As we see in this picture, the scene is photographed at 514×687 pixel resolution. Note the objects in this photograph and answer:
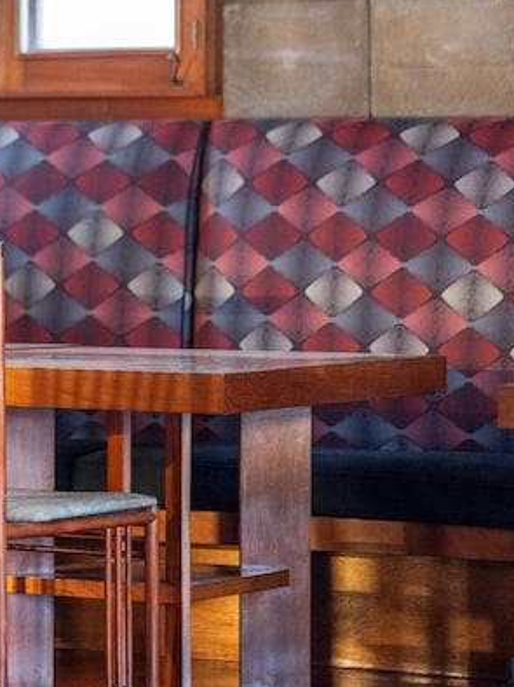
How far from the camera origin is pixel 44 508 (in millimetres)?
4969

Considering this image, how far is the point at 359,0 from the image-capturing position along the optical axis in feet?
22.0

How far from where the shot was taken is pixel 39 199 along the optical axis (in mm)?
6751

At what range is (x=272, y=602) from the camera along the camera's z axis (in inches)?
215

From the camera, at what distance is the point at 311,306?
644 centimetres

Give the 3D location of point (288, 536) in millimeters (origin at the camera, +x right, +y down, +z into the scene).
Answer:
(66, 408, 5503)

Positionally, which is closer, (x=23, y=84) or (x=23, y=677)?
(x=23, y=677)

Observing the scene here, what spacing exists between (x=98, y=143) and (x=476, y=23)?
1.04 meters

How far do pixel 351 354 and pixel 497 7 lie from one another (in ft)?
4.22

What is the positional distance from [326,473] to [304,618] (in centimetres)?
49

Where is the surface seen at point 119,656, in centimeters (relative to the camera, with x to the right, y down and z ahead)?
(-28, 63, 521)

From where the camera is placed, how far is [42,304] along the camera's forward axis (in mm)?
6724

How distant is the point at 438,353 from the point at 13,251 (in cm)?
122

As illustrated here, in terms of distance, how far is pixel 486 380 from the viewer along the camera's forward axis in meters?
6.18

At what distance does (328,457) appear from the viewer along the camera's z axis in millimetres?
5976

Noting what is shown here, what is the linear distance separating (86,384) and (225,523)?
0.99 m

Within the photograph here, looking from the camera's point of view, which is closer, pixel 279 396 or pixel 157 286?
pixel 279 396

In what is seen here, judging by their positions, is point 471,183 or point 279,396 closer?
point 279,396

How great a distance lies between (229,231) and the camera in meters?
6.56

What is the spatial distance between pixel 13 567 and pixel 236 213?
4.46 ft

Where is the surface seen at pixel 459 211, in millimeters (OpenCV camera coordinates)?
(494, -322, 6298)
